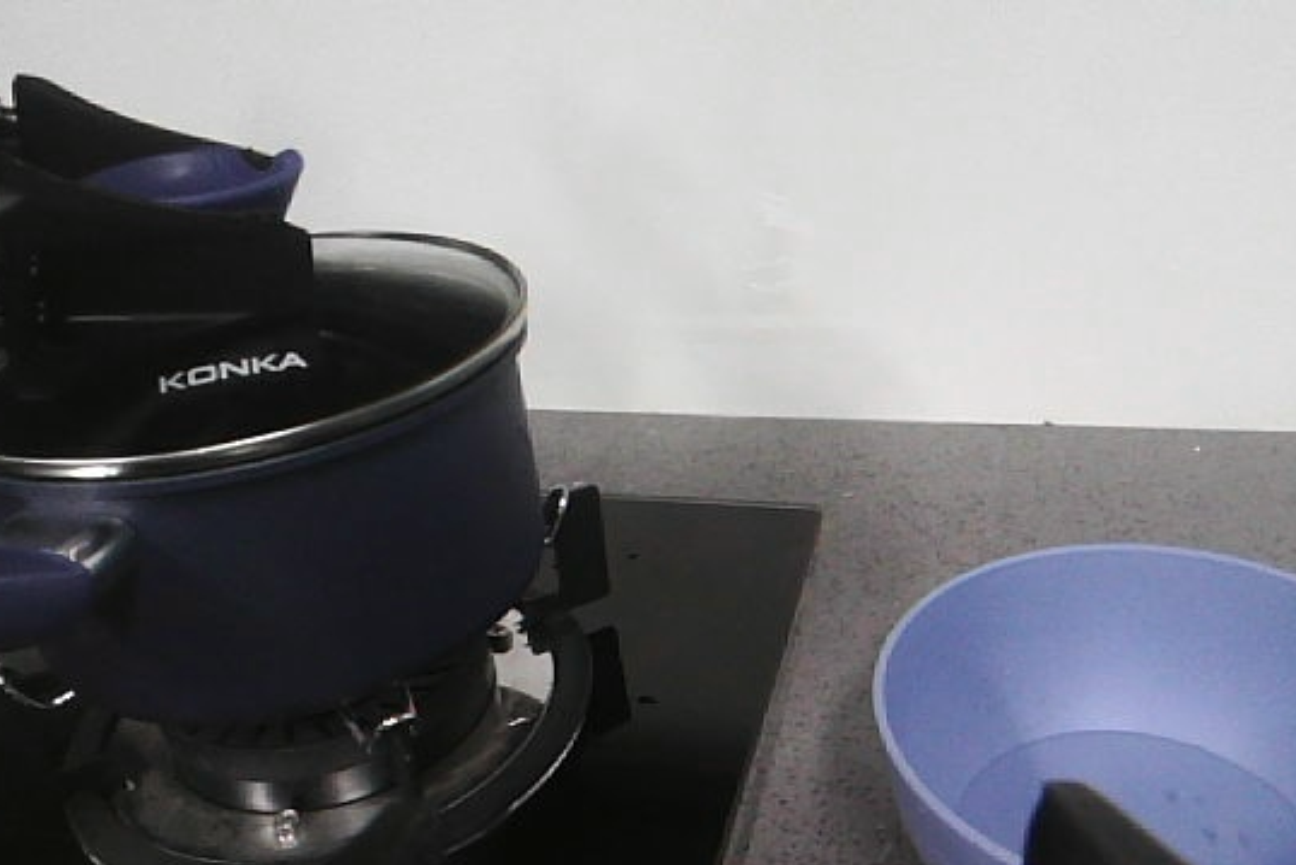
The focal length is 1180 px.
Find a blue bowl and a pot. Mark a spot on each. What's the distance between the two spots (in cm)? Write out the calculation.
Blue bowl: pixel (1285, 740), depth ≈ 35.5 cm
Pot: pixel (258, 540), depth ≈ 29.8 cm
Gap in the image plane ≈ 29.0 cm
Depth gap = 35.5 - 29.8 = 5.7 cm
Total distance = sqrt(gap in the image plane^2 + depth gap^2) = sqrt(29.0^2 + 5.7^2) = 29.6 cm
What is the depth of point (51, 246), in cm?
29.2
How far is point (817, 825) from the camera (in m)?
0.376
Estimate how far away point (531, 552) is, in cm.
37.1
